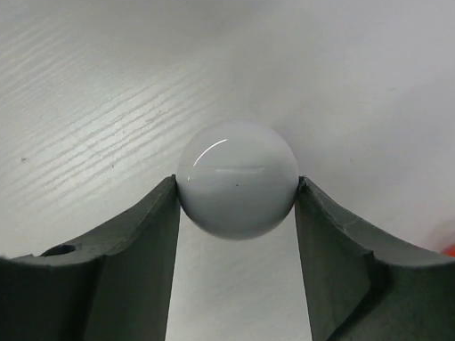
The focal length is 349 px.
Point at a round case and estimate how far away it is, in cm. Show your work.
Location: (238, 178)
Edge pixels: (178, 191), (298, 168)
Apparent span = sqrt((298 - 178)**2 + (191 - 168)**2) = 122 px
Actual span ~ 4.8 cm
Distance from the camera = focal length * actual span / apparent span = 349 * 4.8 / 122 = 13.7 cm
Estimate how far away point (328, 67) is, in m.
0.190
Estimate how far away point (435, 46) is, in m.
0.194
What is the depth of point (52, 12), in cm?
18.3
